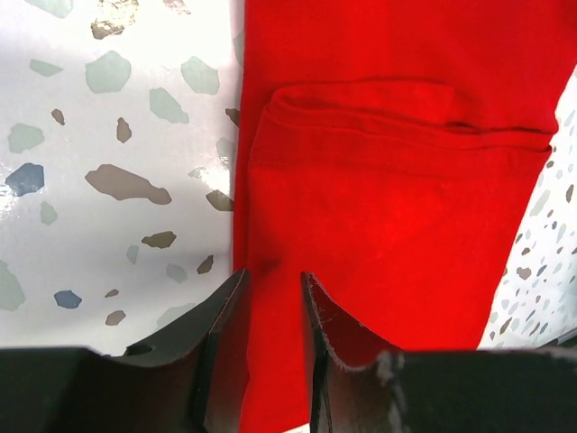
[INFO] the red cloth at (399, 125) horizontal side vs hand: right
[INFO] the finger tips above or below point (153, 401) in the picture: above
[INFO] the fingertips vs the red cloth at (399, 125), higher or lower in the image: lower
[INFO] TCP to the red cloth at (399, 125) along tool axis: 70 millimetres
